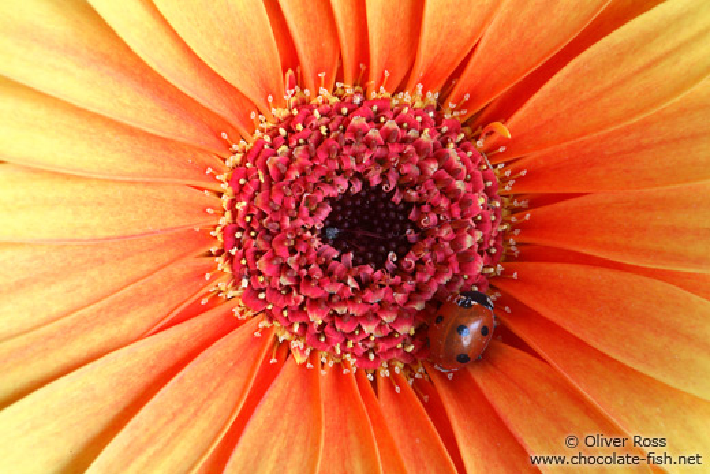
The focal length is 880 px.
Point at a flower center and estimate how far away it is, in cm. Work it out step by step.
Position in the image: (359, 224)
Edge pixels: (228, 293), (485, 159)
Span in pixels = sqrt((485 - 228)^2 + (293 - 159)^2) = 290 px
True span: about 2.4 cm
Distance from the camera = focal length * true span / span in pixels = 880 * 2.4 / 290 = 7.3 cm
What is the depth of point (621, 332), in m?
0.068
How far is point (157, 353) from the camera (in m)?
0.068
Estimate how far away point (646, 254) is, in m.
0.069
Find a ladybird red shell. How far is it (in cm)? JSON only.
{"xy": [460, 332], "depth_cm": 6.8}
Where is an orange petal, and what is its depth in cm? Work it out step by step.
Position in the image: (540, 403)
Edge pixels: (479, 362), (639, 454)
Span in pixels = sqrt((639 - 479)^2 + (454 - 362)^2) = 185 px
True span: about 1.5 cm
Distance from the camera = focal length * true span / span in pixels = 880 * 1.5 / 185 = 7.1 cm
